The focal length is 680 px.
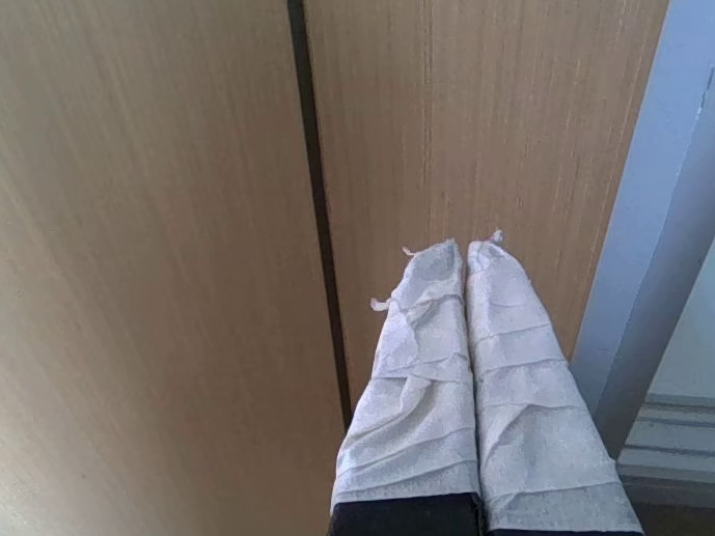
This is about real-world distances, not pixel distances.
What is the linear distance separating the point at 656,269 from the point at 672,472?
1.231ft

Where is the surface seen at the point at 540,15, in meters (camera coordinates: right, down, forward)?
(0.075, -0.103, 0.279)

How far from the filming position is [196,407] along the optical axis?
0.525 meters

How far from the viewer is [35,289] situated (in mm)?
449

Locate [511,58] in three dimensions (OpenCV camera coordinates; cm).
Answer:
(6.6, -9.0, 29.3)

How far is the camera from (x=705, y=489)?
0.780m

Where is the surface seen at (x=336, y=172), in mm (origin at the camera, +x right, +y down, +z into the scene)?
(-10, -48, 349)

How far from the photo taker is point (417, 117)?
1.049 feet

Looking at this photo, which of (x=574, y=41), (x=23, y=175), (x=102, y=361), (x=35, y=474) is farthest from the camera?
(x=35, y=474)

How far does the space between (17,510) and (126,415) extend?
278 mm

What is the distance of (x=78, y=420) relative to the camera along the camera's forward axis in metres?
0.562

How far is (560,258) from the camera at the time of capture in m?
0.370

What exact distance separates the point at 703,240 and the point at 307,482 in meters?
0.383

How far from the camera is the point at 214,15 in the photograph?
11.77 inches

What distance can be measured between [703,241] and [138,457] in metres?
0.502

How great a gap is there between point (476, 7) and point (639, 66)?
7.4cm

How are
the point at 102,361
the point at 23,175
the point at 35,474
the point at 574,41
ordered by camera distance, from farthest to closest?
1. the point at 35,474
2. the point at 102,361
3. the point at 23,175
4. the point at 574,41

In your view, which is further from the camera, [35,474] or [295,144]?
[35,474]

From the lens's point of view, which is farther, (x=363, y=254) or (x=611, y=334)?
(x=611, y=334)

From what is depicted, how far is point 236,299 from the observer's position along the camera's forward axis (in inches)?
16.87

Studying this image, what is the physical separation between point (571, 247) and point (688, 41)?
141 millimetres

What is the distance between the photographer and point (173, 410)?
1.744ft
